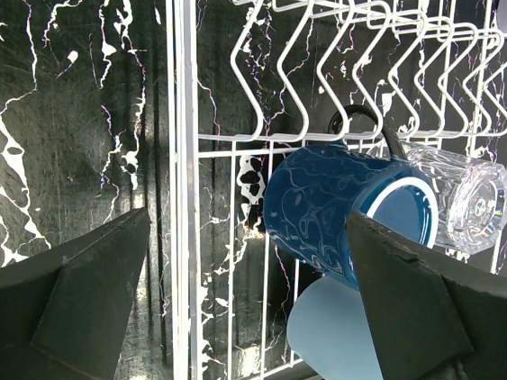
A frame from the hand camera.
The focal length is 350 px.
To centre the rack @ (469, 112) in a zoomed-in view, which direction should the view window pan, left or right? Answer: right
To bring the dark blue cup @ (325, 182) and the gripper together by moving only the dark blue cup @ (325, 182), which way should it go in the camera view: right or left? Answer: left
